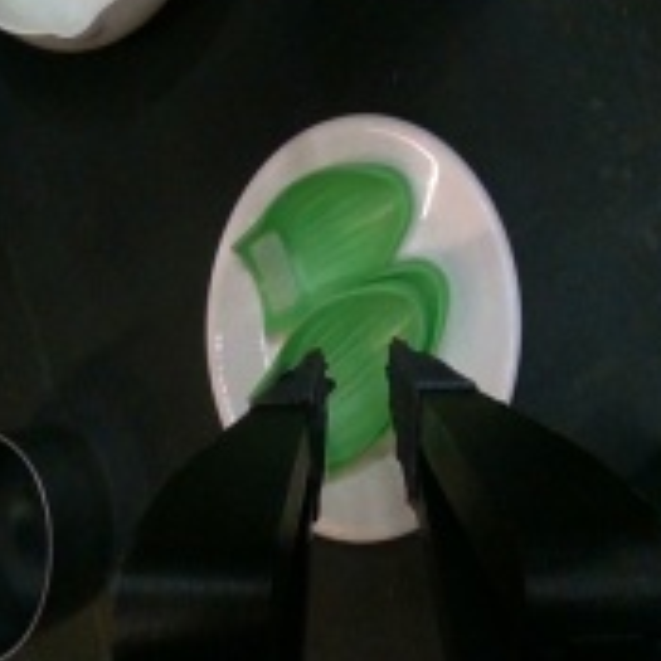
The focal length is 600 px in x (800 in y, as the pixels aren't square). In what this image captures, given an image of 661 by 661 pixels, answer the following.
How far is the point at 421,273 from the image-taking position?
0.174 meters

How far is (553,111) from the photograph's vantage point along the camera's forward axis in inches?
6.82

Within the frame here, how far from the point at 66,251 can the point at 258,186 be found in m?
0.078

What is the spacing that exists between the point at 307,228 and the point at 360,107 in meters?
0.035

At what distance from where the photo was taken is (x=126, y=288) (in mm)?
206

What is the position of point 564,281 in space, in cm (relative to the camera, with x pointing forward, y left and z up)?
(16.9, -6.7, 1.1)

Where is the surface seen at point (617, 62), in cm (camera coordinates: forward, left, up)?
(16.9, -8.3, 5.8)

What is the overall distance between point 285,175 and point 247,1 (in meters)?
0.052

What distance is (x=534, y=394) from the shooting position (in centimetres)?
16.9

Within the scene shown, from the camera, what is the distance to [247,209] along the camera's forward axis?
19.0 centimetres

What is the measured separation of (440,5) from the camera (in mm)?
184

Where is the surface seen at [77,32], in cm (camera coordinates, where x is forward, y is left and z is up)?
(18.4, 8.0, 7.1)

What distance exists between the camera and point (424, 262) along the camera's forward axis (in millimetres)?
177

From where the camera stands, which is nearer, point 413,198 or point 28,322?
point 413,198

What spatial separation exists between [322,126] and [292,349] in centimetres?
5.4

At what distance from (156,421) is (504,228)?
12.1 centimetres

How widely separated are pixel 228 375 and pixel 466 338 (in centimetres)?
7.4

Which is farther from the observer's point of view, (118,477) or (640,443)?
(118,477)

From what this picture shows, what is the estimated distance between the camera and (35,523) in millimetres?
203

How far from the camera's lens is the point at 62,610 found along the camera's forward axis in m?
0.184
